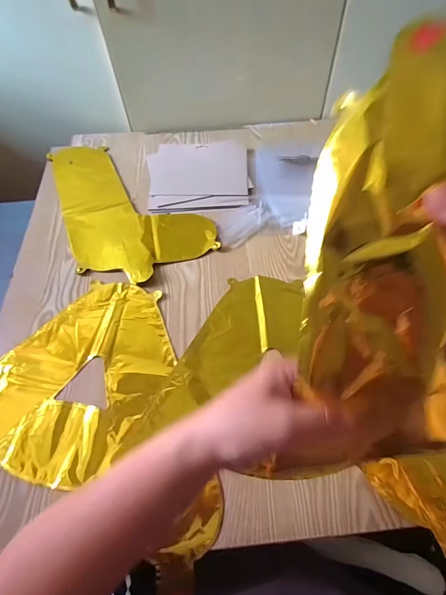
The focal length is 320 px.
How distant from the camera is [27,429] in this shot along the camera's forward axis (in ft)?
1.302

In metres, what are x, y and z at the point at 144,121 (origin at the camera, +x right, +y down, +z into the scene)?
(-0.181, -0.404, 0.732)

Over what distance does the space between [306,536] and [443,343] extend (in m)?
0.256

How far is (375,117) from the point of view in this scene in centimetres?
20.5

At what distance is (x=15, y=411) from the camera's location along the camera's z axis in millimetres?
427

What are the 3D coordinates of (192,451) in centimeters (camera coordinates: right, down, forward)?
(-2.1, 10.7, 21.8)

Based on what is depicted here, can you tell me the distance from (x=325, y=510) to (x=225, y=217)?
0.468 metres

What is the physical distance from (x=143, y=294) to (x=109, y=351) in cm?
10.3

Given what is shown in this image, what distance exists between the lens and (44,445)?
0.384 metres

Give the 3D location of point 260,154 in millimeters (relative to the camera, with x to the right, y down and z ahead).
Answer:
(81, -311, 691)

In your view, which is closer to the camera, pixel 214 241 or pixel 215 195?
pixel 214 241

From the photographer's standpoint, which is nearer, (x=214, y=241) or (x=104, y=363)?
(x=104, y=363)

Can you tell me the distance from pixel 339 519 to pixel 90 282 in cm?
47.4

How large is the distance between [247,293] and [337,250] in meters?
0.285

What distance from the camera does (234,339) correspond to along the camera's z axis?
0.457 metres

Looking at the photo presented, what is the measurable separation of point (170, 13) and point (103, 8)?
12.3 cm

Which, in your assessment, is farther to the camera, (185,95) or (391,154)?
(185,95)

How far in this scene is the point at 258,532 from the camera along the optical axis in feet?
1.091

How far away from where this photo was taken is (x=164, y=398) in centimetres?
41.4

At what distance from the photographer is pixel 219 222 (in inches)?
23.03

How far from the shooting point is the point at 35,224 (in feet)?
1.978

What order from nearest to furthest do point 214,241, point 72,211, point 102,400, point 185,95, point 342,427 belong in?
1. point 342,427
2. point 102,400
3. point 214,241
4. point 72,211
5. point 185,95

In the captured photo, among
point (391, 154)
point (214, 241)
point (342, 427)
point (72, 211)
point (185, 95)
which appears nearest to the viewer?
point (391, 154)
